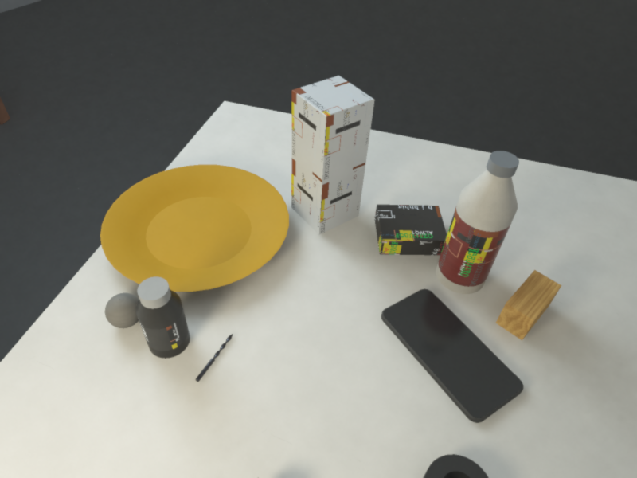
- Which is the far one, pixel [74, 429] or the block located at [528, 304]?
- I'd go with the block located at [528, 304].
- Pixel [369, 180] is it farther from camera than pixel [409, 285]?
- Yes
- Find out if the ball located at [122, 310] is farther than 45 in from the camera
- No
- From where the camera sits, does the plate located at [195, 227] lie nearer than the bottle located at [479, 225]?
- No
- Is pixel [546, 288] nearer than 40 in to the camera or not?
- Yes
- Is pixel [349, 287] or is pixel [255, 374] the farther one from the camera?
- Pixel [349, 287] lies farther out.
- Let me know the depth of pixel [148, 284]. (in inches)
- Pixel [148, 284] sits about 19.2 in away.
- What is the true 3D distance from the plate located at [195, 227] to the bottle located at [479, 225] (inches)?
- Best guess: 14.7 in.
